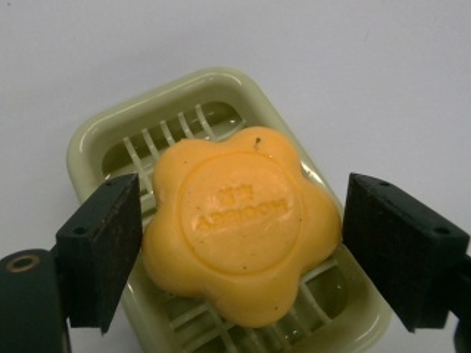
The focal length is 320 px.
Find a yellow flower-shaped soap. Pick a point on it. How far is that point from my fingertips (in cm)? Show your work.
Where the fingertips would meet: at (236, 197), depth ≈ 11.4 cm
Yellow flower-shaped soap: at (245, 228), depth ≈ 9.2 cm
Ahead = object depth - fingertip depth = 9.2 - 11.4 = -2.2 cm
Right of the fingertips ≈ 0.1 cm
Down from the fingertips ≈ 0.8 cm
Straight-line distance = √(ahead² + right² + down²) = √((-2.2)² + 0.1² + 0.8²) = 2.3 cm
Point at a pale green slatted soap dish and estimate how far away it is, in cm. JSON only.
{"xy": [212, 103], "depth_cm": 14.4}
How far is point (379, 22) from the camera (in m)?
0.19
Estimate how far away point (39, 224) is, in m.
0.14
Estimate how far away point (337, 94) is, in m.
0.17
